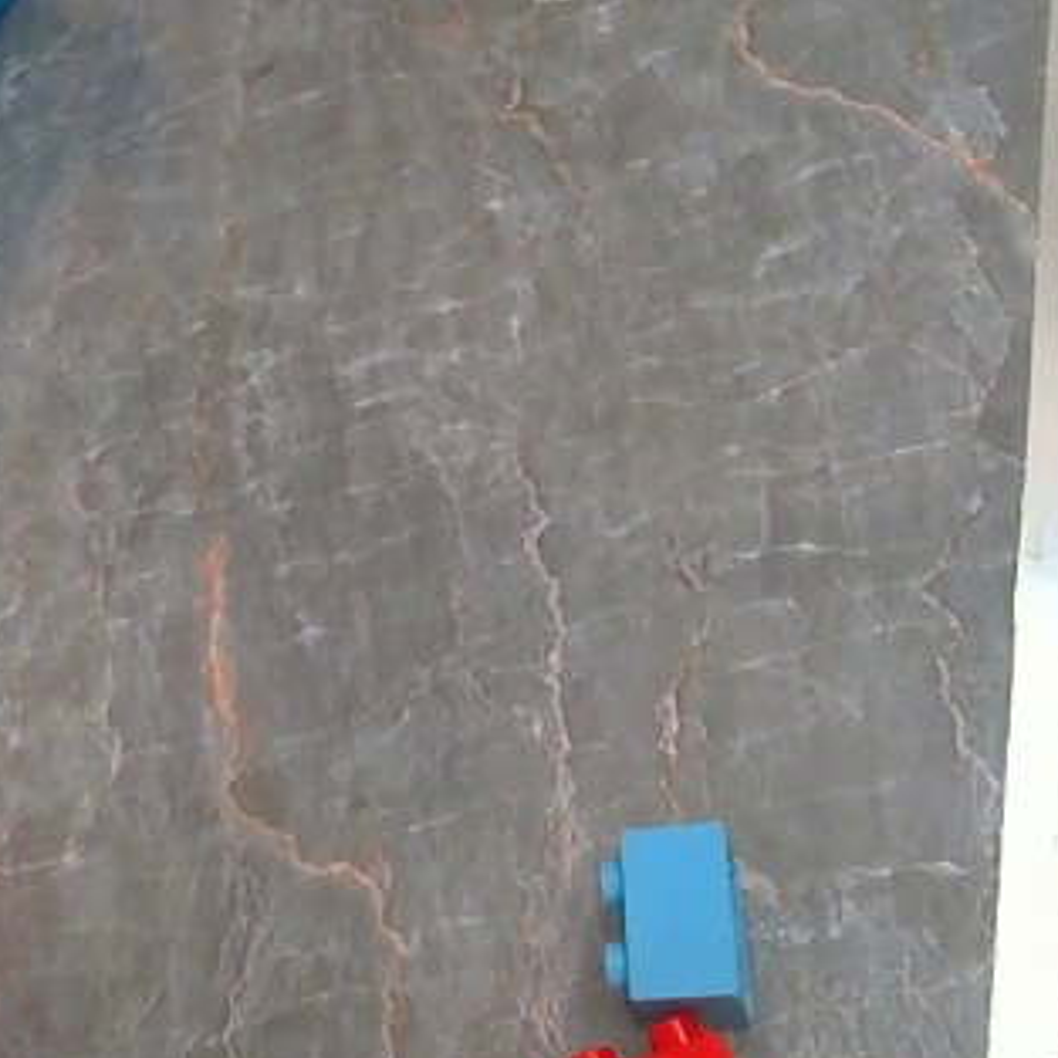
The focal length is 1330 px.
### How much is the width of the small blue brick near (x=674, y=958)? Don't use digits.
two centimetres

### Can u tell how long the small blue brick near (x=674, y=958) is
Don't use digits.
three centimetres

